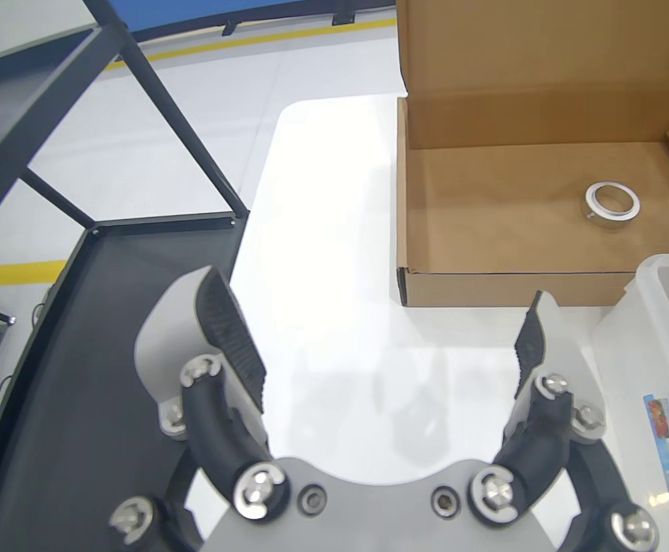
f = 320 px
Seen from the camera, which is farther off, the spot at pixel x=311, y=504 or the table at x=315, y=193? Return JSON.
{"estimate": "table at x=315, y=193"}
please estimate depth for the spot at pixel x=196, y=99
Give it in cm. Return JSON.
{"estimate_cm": 182.4}
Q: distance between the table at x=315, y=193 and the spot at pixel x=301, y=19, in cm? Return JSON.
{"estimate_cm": 238.0}
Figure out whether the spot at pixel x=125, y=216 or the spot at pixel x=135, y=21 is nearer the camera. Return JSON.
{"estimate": "spot at pixel x=125, y=216"}
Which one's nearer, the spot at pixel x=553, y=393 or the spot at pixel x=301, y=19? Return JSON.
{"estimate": "spot at pixel x=553, y=393"}
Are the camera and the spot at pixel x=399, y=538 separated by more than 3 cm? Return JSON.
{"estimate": true}
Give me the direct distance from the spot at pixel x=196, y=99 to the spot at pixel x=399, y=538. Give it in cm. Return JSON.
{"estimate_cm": 219.1}
